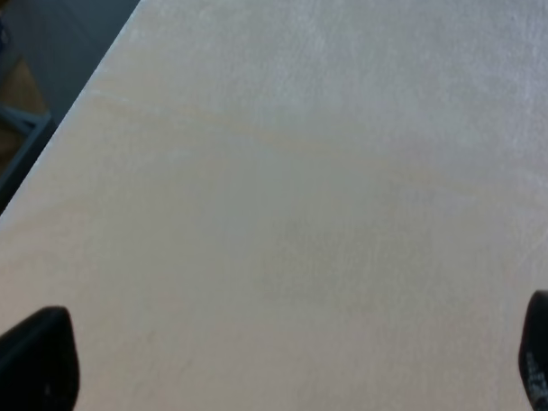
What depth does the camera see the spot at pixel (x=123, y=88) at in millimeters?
454 millimeters

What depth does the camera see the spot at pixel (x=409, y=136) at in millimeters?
437 millimeters

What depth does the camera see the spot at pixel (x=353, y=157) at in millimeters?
423 millimeters

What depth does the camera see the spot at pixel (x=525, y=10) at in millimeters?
538 millimeters

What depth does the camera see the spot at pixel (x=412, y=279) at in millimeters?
366 millimeters

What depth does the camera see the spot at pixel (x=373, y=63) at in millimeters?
483 millimeters

